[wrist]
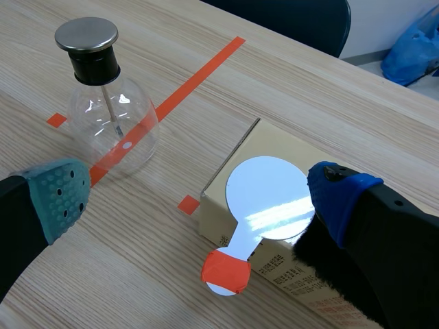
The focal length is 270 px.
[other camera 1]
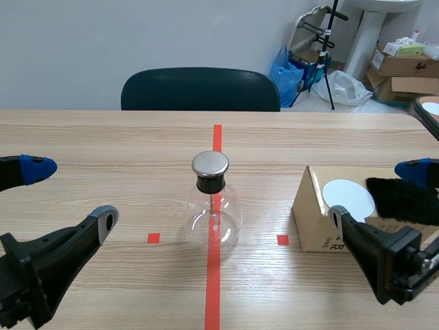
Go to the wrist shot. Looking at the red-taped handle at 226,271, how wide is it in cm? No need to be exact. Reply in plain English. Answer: The physical width of the red-taped handle at 226,271 comes out to 2 cm.
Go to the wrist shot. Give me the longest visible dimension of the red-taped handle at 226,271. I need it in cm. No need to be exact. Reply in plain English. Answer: At full length, the red-taped handle at 226,271 measures close to 3 cm.
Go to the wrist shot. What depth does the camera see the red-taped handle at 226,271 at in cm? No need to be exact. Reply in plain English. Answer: The distance from the camera to the red-taped handle at 226,271 is 17 cm.
